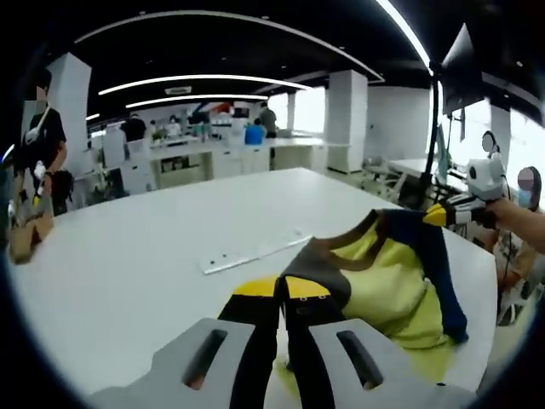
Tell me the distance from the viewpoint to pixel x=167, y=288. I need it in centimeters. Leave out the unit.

26.7

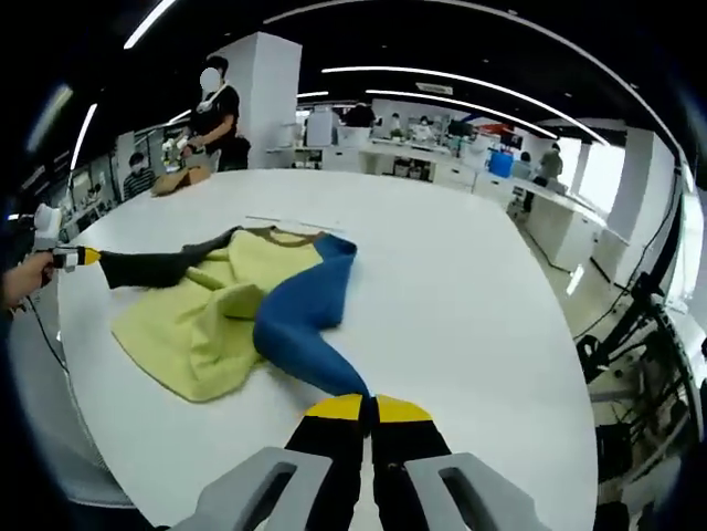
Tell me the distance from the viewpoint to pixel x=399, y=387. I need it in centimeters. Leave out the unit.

20.6

